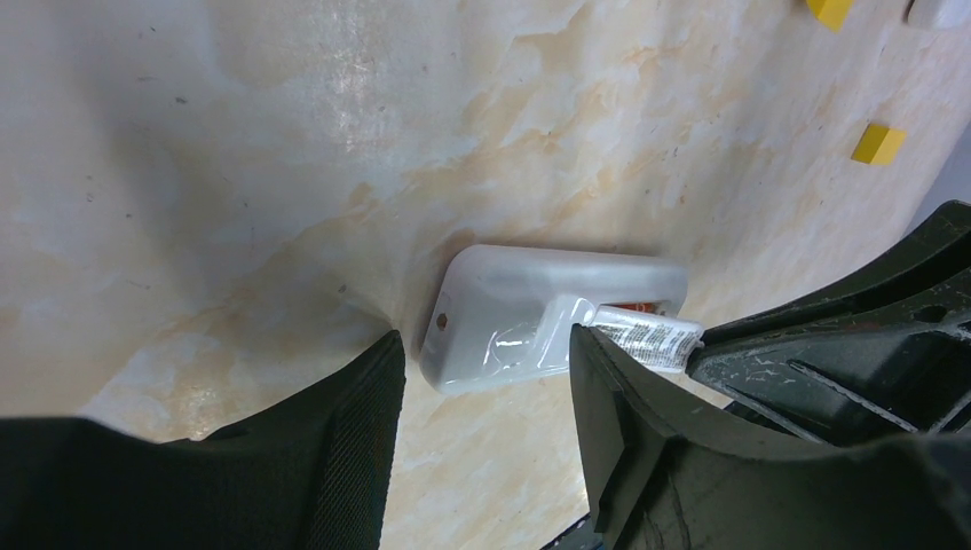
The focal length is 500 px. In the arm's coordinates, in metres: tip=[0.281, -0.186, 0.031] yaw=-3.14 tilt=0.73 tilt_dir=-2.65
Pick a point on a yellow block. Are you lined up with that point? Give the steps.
Yellow block: pixel (881, 140)
Going straight down, the gripper lands at: (489, 336)
Gap right in the image ≈ 0.336 m
Gap up in the image ≈ 0.000 m
Image right, in the arm's axes = (cos(yaw), sin(yaw)) = (cos(-3.14), sin(-3.14)) = (-1.000, -0.002)
Image up, in the arm's axes = (-sin(yaw), cos(yaw)) = (0.002, -1.000)
Move = gap right * image right + gap up * image up = 0.336 * (-1.000, -0.002) + 0.000 * (0.002, -1.000) = (-0.336, -0.001) m
Goal = tip + move = (0.281, -0.186) + (-0.336, -0.001) = (-0.055, -0.187) m
Length of the move = sqrt((-0.336)^2 + (-0.001)^2) = 0.336 m
Lined up (within 0.02 m)? 0.336 >= 0.02, so no
